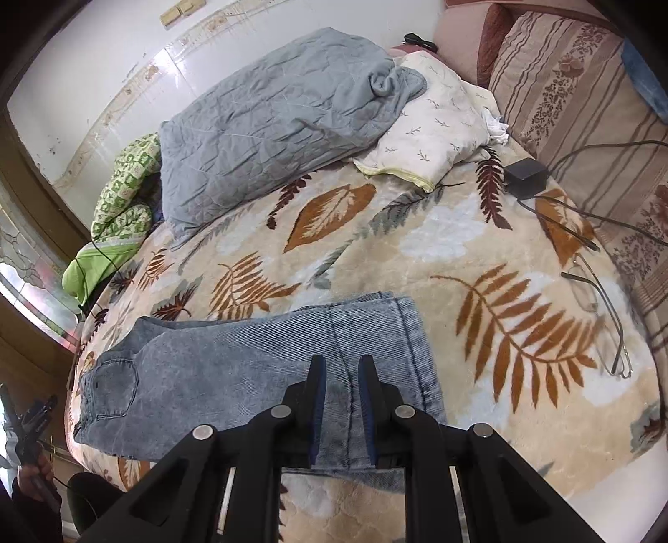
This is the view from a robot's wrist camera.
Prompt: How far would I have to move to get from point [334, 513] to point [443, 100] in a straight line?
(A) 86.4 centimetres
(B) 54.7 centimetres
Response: (B) 54.7 centimetres

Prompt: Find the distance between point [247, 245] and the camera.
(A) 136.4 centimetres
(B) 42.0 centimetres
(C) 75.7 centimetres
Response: (B) 42.0 centimetres

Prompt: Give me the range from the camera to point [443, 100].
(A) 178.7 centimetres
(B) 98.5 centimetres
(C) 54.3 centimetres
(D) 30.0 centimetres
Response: (D) 30.0 centimetres

